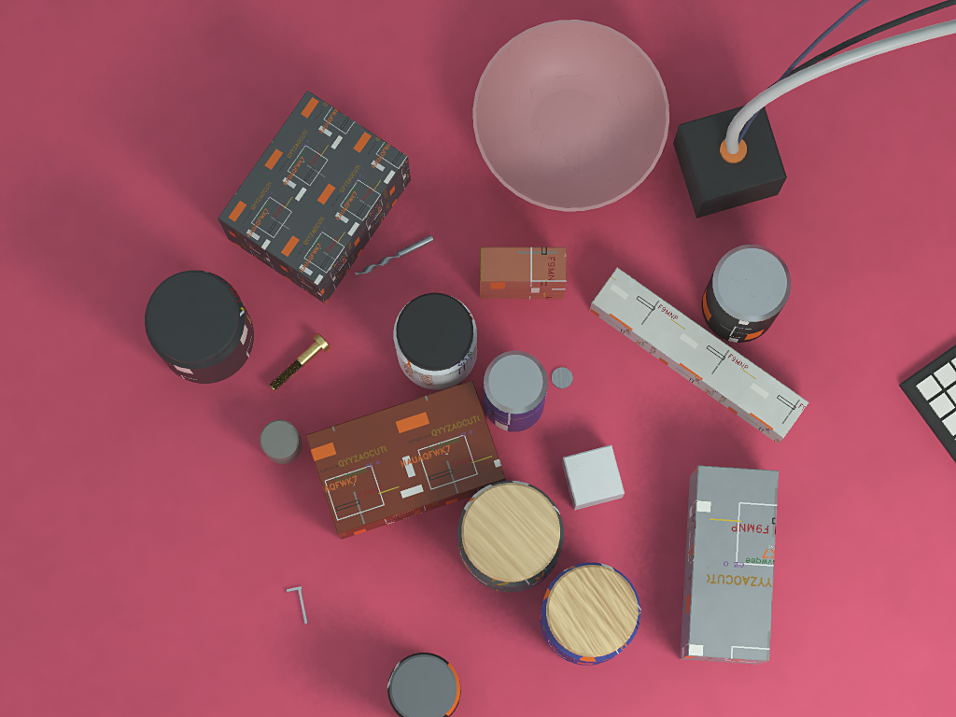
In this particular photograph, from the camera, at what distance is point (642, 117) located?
2.350m

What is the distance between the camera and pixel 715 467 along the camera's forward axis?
2.229m

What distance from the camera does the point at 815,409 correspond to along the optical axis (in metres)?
2.330

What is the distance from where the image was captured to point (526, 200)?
2306 millimetres

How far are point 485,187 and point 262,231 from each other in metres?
0.220

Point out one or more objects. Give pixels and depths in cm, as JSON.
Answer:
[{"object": "coin", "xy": [562, 377], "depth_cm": 233.3}, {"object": "bowl", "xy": [570, 115], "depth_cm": 236.6}]

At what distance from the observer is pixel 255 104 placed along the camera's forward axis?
237.2 centimetres

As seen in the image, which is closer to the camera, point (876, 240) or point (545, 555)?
point (545, 555)

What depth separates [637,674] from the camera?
229.7 cm

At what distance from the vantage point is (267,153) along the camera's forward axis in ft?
7.442

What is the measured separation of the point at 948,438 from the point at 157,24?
31.17 inches

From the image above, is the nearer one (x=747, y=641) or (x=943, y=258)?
(x=747, y=641)

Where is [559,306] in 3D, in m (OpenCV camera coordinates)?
(0.072, -0.046, 2.345)

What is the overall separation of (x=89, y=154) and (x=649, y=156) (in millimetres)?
498

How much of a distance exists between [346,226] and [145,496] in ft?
0.985

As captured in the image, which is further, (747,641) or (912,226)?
(912,226)

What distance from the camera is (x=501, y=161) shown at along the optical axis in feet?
7.670

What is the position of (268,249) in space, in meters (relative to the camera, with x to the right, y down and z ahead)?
(-0.178, -0.092, 2.256)
